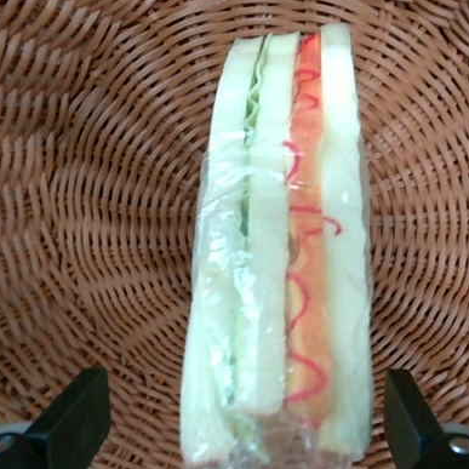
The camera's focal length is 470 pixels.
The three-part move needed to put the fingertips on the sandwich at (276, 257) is one centimetre to the right, five centimetres up and two centimetres back.
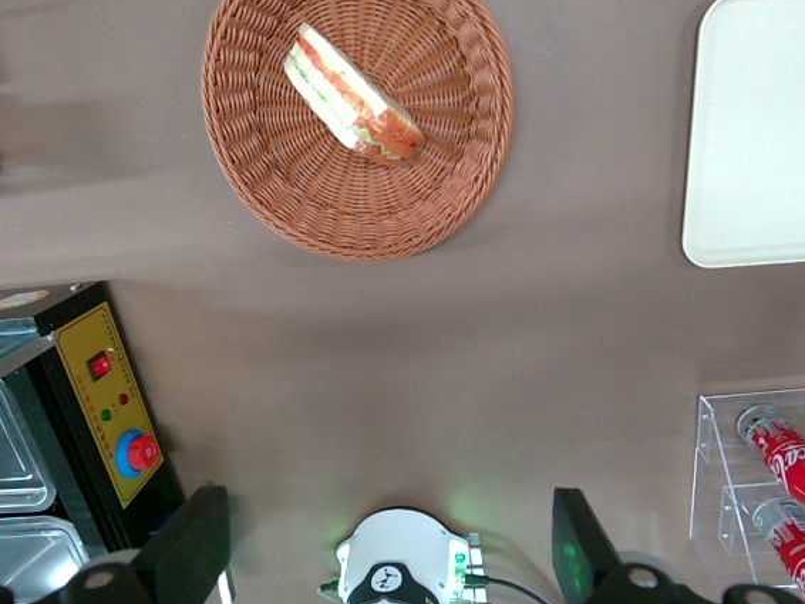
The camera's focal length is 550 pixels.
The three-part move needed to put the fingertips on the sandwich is six centimetres to the left, eighteen centimetres up and thirty-three centimetres forward.
